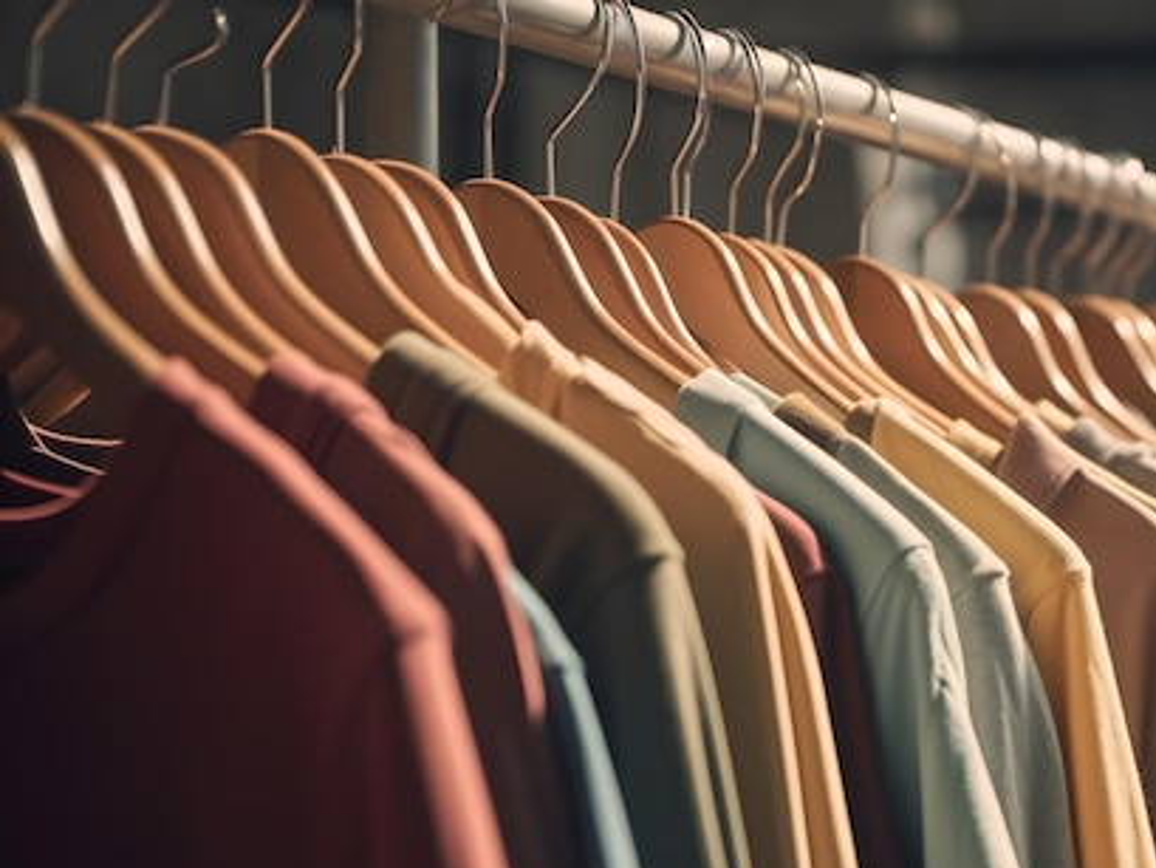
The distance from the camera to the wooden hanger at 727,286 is 186 centimetres.
